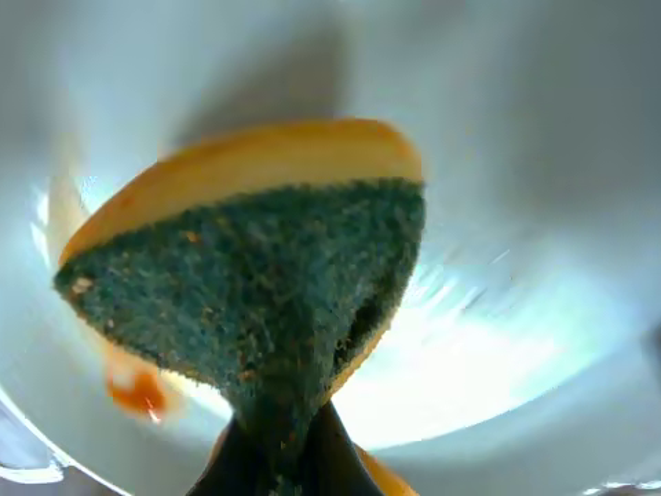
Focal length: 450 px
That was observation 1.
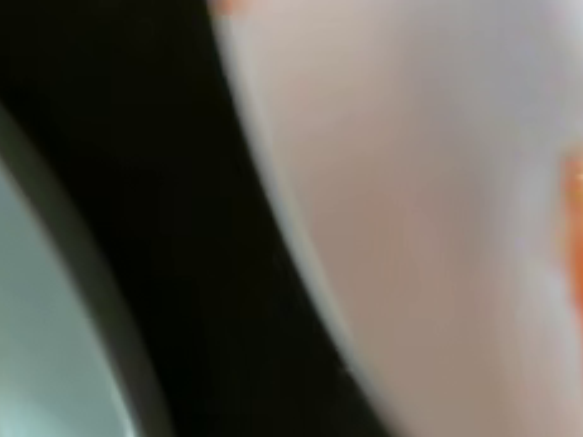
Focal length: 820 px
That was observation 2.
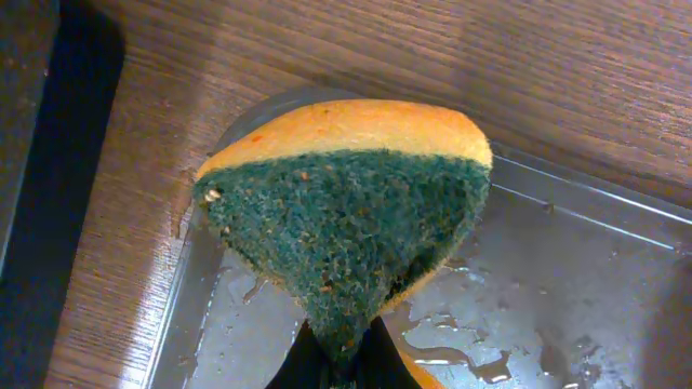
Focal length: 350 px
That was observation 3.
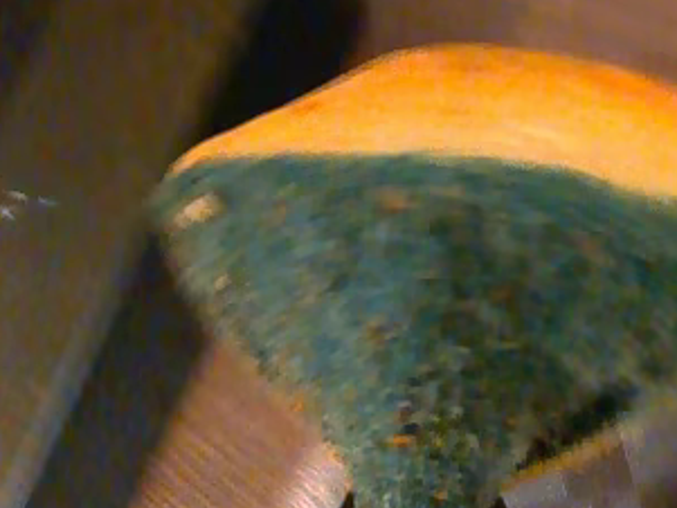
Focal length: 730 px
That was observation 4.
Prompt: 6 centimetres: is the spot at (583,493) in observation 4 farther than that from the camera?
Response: Yes

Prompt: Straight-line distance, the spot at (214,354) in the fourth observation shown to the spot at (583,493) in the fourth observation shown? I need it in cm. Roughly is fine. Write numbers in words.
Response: Ten centimetres

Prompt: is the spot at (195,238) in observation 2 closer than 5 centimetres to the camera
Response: No

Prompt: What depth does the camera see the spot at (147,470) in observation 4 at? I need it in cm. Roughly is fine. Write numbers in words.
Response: Nineteen centimetres

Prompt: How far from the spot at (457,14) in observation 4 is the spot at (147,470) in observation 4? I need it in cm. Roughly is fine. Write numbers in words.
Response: Fourteen centimetres

